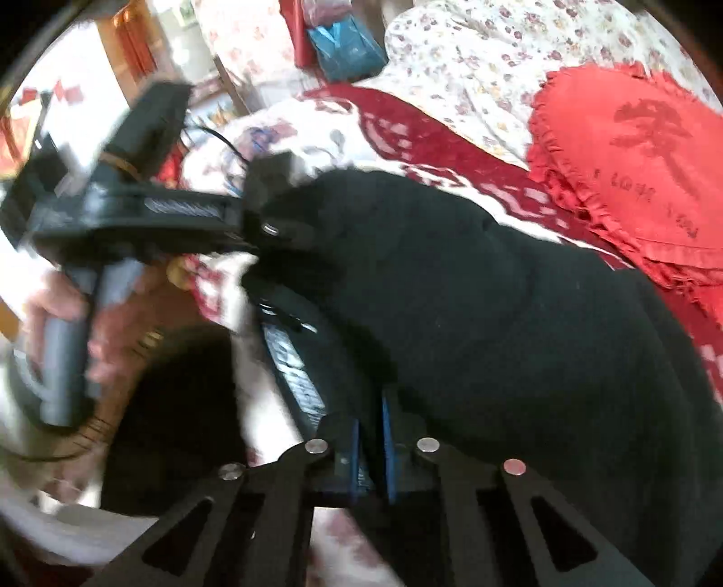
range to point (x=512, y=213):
216 mm
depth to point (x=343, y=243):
162 mm
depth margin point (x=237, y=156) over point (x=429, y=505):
291 mm
